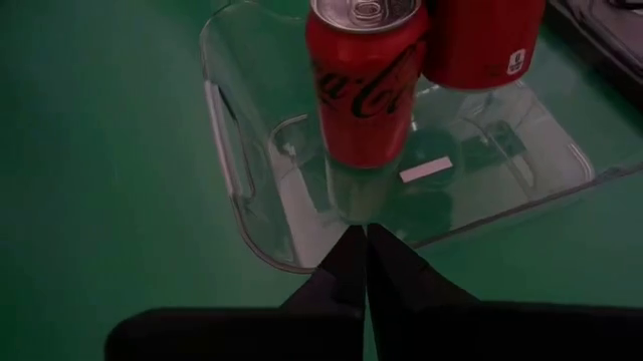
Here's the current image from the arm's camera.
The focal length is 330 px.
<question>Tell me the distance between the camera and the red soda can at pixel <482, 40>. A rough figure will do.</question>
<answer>14 centimetres</answer>
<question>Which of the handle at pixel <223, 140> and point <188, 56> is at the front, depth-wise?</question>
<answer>the handle at pixel <223, 140></answer>
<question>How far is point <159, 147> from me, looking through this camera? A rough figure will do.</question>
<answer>28 centimetres</answer>
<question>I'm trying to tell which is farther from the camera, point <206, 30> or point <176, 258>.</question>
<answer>point <206, 30></answer>
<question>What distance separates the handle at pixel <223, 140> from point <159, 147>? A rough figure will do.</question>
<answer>6 centimetres</answer>
